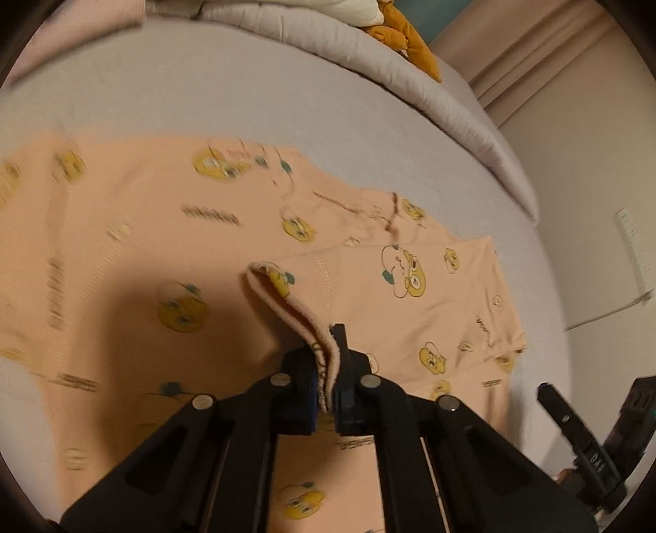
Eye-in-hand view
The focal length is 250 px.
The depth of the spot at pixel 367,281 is 15.6 cm.
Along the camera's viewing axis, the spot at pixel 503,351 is 20.7 cm out.
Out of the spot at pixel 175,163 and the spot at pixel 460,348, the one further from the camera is the spot at pixel 460,348.
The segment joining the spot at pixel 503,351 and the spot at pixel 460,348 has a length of 8.2 cm.
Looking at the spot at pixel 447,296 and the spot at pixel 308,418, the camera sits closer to the spot at pixel 308,418.
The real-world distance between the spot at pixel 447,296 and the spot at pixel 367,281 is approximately 8.8 cm.
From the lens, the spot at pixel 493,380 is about 19.2 cm away.
